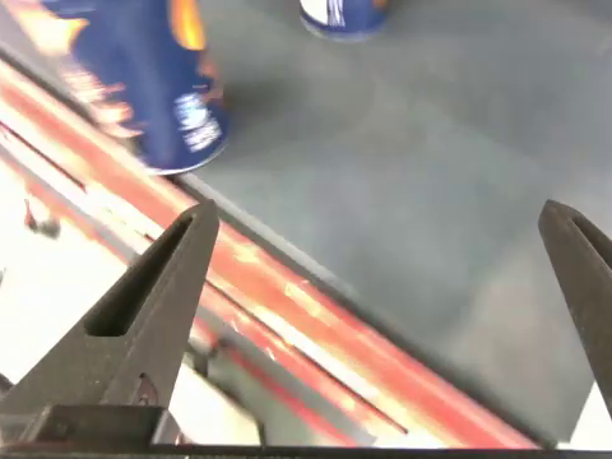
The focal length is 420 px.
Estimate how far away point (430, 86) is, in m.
0.269
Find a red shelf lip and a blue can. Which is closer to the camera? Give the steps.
Red shelf lip: at (406, 390), depth ≈ 18.9 cm
Blue can: at (341, 19), depth ≈ 27.6 cm
Depths: 18.9 < 27.6
Answer: red shelf lip
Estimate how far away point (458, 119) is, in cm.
25.7
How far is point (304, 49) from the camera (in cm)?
28.4
